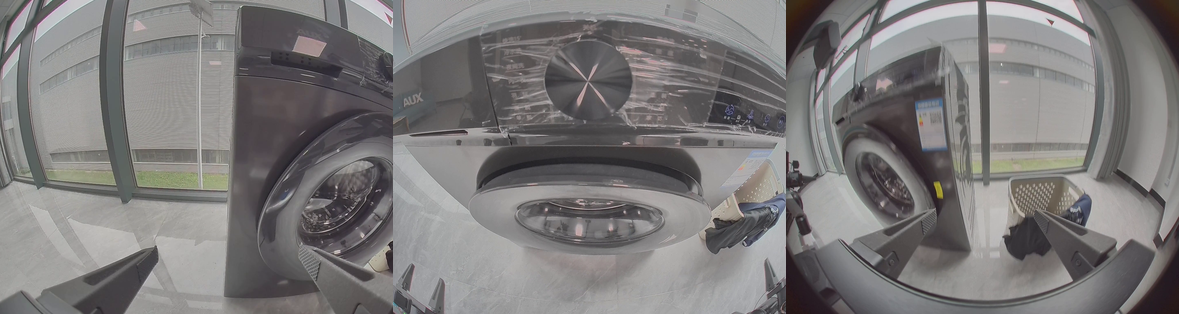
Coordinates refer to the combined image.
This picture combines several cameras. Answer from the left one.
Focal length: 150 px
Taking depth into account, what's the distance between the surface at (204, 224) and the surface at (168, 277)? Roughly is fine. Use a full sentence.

The distance of the surface at (204, 224) from the surface at (168, 277) is about 39 centimeters.

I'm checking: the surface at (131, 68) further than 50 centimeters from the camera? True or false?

true

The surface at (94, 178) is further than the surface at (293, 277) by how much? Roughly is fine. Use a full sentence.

Seen from the camera, the surface at (94, 178) lies further off than the surface at (293, 277) by about 103 centimeters.

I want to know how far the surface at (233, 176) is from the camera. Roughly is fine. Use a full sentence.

The surface at (233, 176) sits 26 centimeters from the camera.

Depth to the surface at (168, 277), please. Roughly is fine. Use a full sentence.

The camera is separated from the surface at (168, 277) by 55 centimeters.

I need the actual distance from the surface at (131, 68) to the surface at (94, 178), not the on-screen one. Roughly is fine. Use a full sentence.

The segment joining the surface at (131, 68) and the surface at (94, 178) has a length of 101 centimeters.

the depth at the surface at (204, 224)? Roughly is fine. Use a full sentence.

In camera coordinates, the surface at (204, 224) has a depth of 86 centimeters.

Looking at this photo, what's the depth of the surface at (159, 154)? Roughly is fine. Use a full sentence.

The estimated depth of the surface at (159, 154) from the camera is 112 centimeters.

